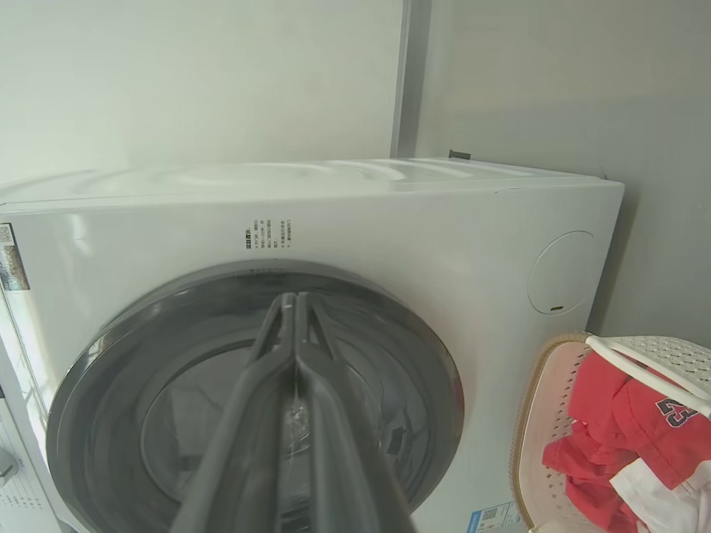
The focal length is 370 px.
In this picture, how far from the camera is the point at (438,47) in centimeters? Round it. Answer: 93 cm.
Let me check the distance from the point at (395,437) to the point at (309,101). Report lengths in centimeters. Round it. Answer: 76 cm.
Is the point at (309,101) at less than 200 cm from the camera? Answer: Yes.
Camera-wise, the point at (580,69) or the point at (643,236), which is closer? Answer: The point at (643,236).
Is the point at (650,474) more than 20 cm from where the picture was taken? Answer: Yes.
